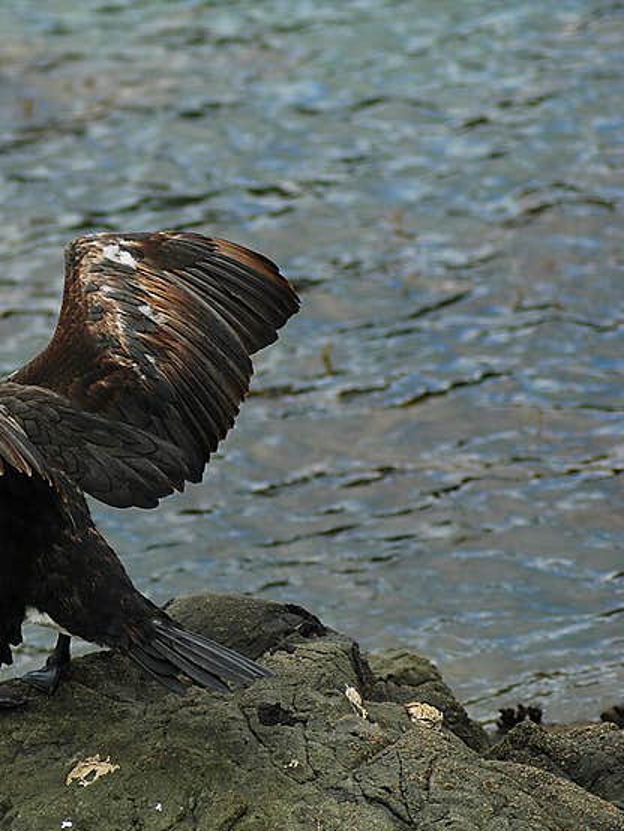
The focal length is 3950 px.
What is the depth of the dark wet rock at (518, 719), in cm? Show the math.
Opposite edges: (494, 723), (543, 712)
Physical size: about 20.9 cm
Apparent size = sqrt((543 - 494)^2 + (723 - 712)^2) = 50 px
Distance from the camera = focal length * physical size / apparent size = 3950 * 20.9 / 50 = 1651.1 cm
